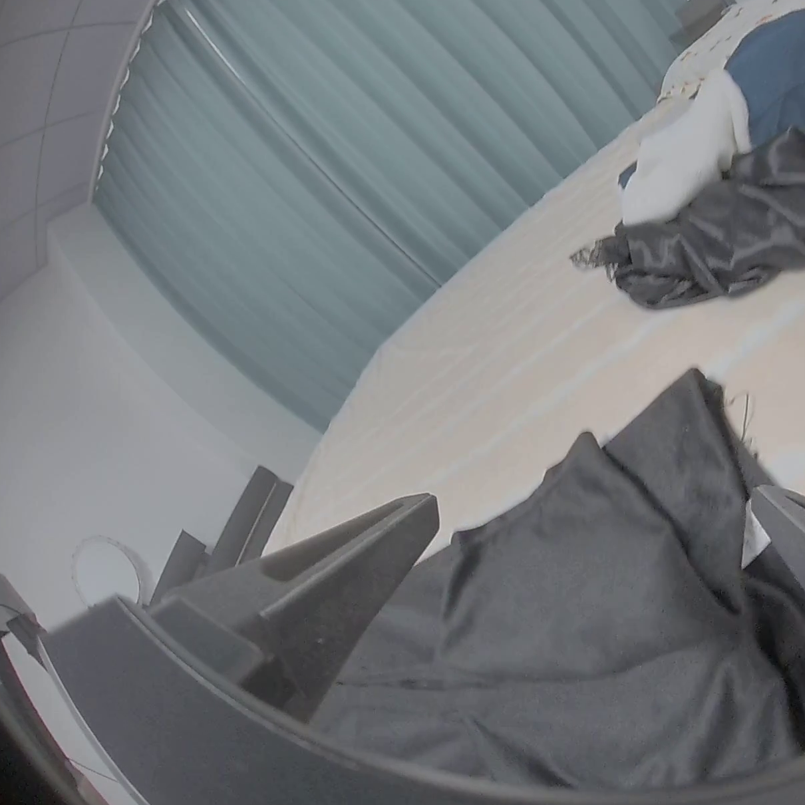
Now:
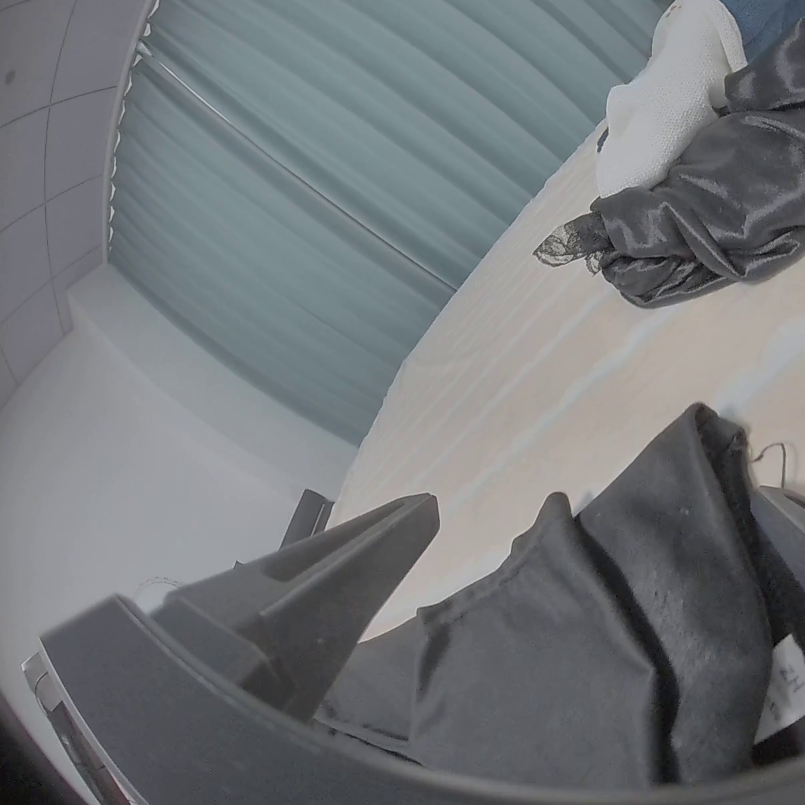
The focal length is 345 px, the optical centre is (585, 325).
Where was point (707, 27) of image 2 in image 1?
[724, 106]
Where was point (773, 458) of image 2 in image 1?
[740, 402]
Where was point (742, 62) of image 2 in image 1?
[746, 142]
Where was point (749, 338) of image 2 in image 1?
[727, 334]
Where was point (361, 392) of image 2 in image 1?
[329, 374]
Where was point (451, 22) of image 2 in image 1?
[475, 25]
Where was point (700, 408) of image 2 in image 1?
[695, 370]
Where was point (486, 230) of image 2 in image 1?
[477, 230]
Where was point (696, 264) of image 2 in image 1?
[693, 282]
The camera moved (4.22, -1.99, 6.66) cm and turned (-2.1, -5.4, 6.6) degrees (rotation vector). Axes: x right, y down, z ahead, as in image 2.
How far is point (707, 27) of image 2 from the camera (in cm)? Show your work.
Match in image 1: (724, 106)
Lens distortion: too large to triangulate
Depth ≈ 18.1 cm
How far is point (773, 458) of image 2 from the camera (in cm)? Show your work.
Match in image 1: (740, 402)
Lens distortion: too large to triangulate
Depth ≈ 10.3 cm
